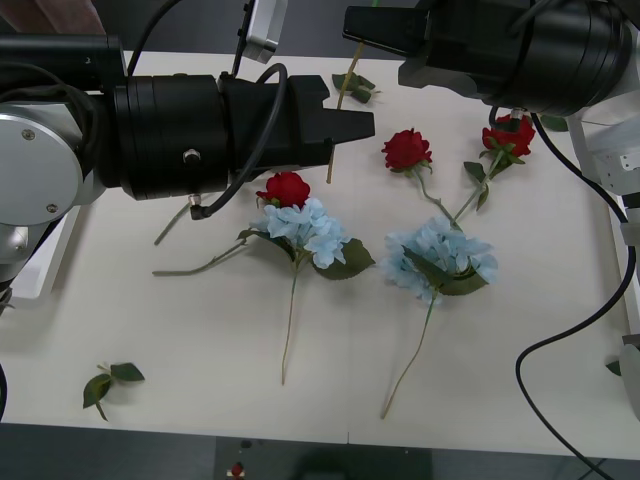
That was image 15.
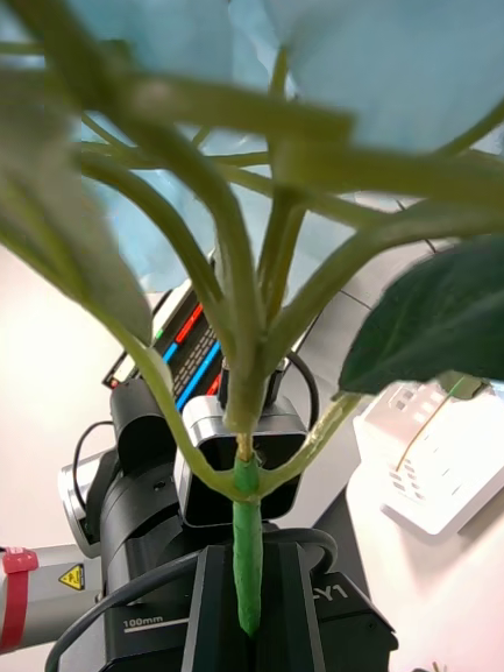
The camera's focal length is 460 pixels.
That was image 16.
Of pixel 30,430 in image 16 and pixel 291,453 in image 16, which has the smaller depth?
pixel 291,453 in image 16

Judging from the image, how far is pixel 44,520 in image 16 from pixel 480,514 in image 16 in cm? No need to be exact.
247

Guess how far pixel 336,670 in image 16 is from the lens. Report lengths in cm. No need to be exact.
16

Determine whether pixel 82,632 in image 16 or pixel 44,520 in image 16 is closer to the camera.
pixel 82,632 in image 16

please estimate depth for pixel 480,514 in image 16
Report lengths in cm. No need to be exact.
63

